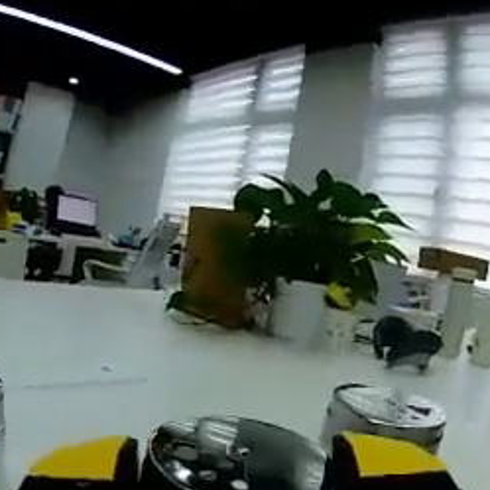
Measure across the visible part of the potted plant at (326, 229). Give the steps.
Physical size ≈ 32.1 cm
Endpoints: (248, 285), (375, 195)
Size in pixels = √((375 - 248)² + (285 - 195)²) = 156 px
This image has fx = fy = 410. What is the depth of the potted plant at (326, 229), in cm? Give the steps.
Depth = focal length · physical size / size in pixels = 410 · 32.1 / 156 = 84.4 cm
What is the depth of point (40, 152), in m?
4.52
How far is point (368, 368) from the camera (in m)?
0.71
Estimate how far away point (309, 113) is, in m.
2.95
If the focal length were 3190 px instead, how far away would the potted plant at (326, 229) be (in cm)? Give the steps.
Depth = focal length · physical size / size in pixels = 3190 · 32.1 / 156 = 656.4 cm
